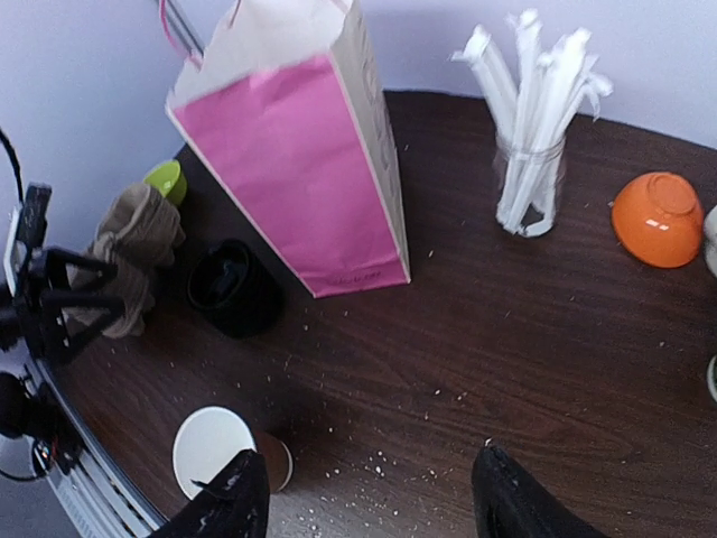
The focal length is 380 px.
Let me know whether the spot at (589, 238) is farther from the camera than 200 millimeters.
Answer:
Yes.
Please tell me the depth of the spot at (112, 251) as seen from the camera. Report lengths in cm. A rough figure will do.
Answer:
Close to 42 centimeters.
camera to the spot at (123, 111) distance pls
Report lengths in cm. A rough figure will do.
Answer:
Estimated at 62 centimeters.
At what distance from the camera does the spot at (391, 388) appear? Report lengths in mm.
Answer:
That's 352 millimeters.
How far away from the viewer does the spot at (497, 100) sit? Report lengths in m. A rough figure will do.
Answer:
Around 0.27 meters.
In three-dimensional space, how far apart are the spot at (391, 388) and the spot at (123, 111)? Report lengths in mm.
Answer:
It comes to 726 millimeters.
